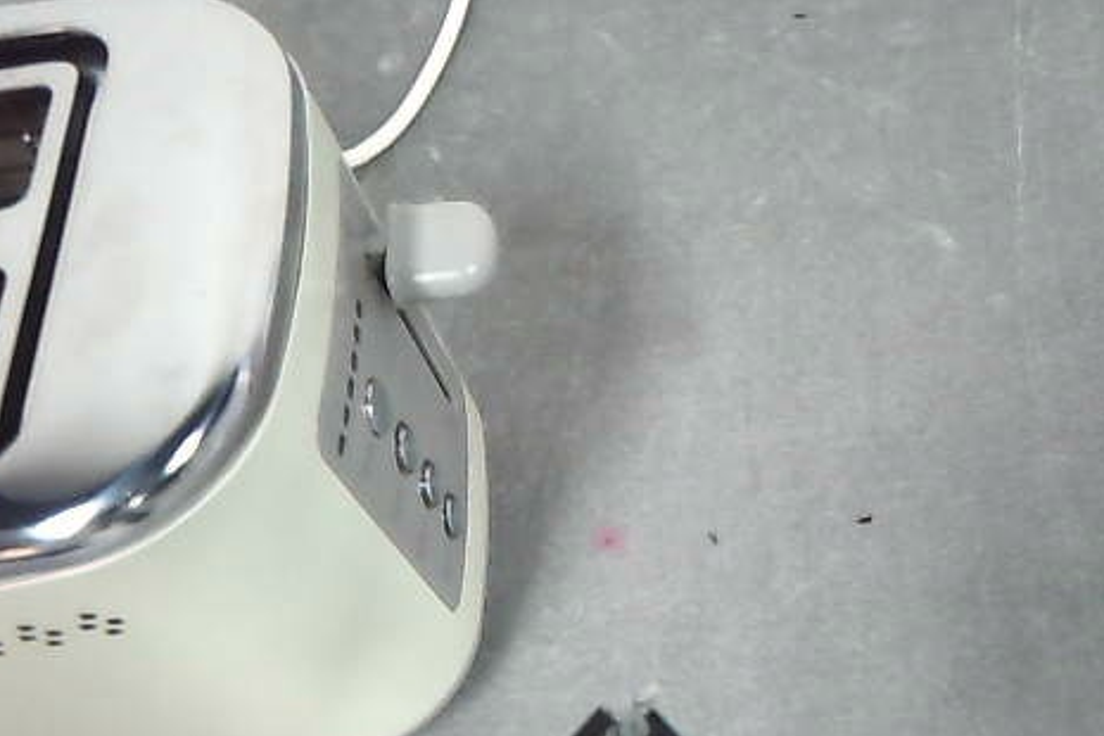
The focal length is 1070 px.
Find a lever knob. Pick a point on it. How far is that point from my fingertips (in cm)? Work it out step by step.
Where the fingertips would meet: at (642, 730), depth: about 13.4 cm
Lever knob: at (440, 248), depth: about 27.6 cm
Ahead = object depth - fingertip depth = 27.6 - 13.4 = 14.2 cm
Right of the fingertips: about -5.2 cm
Down from the fingertips: about -9.7 cm
Total distance = sqrt(ahead^2 + right^2 + down^2) = sqrt(14.2^2 + (-5.2)^2 + (-9.7)^2) = 18.0 cm
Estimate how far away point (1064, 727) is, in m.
0.333
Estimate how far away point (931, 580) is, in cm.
35.8
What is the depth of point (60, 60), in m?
0.249
